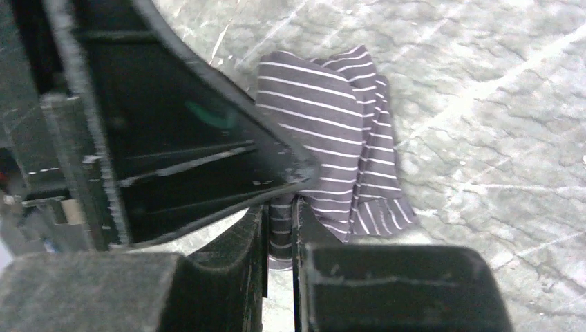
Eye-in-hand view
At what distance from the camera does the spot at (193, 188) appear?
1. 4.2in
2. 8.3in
1
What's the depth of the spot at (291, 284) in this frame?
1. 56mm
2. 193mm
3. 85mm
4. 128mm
2
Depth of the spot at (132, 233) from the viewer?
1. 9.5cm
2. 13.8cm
1
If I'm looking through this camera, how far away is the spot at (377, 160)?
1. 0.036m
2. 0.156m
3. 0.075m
2
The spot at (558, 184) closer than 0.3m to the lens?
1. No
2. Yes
2
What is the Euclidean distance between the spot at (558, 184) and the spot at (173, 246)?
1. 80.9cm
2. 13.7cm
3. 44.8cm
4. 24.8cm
4
